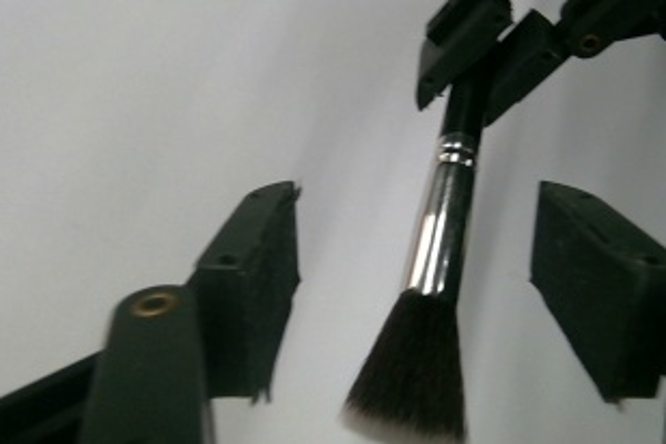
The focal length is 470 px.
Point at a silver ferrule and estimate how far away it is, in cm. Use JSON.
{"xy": [438, 257], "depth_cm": 10.7}
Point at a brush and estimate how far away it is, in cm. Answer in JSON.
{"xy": [406, 397], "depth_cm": 9.0}
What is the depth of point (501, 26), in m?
0.129
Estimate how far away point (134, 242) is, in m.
0.229
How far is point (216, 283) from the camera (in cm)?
7.2
